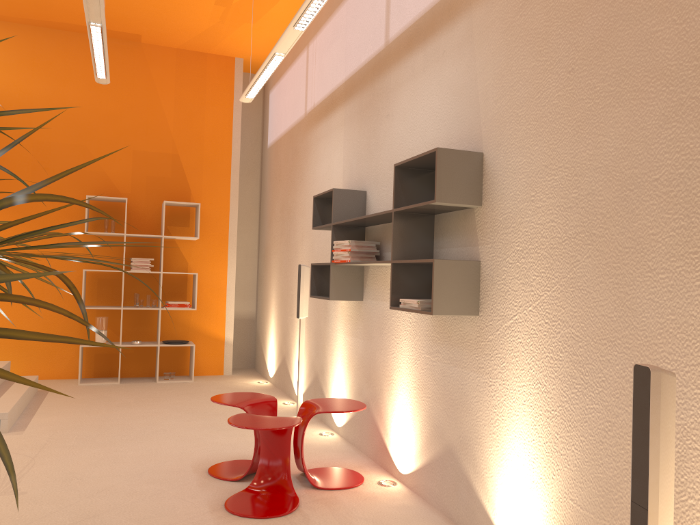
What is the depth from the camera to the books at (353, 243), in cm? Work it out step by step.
Opposite edges: (334, 244), (377, 244)
True size across the line of sight ≈ 28.5 cm
Size in pixels = 377 - 334 = 43 px
Focal length ≈ 610 px
Depth = focal length × true size / size in pixels = 610 × 28.5 / 43 = 404.3 cm
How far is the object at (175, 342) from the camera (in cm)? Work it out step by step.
Opposite edges: (162, 342), (188, 342)
True size across the line of sight ≈ 29.6 cm
Size in pixels = 188 - 162 = 26 px
Depth = focal length × true size / size in pixels = 610 × 29.6 / 26 = 694.5 cm
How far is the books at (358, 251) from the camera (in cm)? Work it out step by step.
Opposite edges: (332, 250), (379, 251)
True size across the line of sight ≈ 31.3 cm
Size in pixels = √((379 - 332)² + (251 - 250)²) = 47 px
Depth = focal length × true size / size in pixels = 610 × 31.3 / 47 = 406.2 cm
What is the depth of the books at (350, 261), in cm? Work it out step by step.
Opposite edges: (331, 261), (370, 261)
True size across the line of sight ≈ 25.9 cm
Size in pixels = 370 - 331 = 39 px
Depth = focal length × true size / size in pixels = 610 × 25.9 / 39 = 405.1 cm
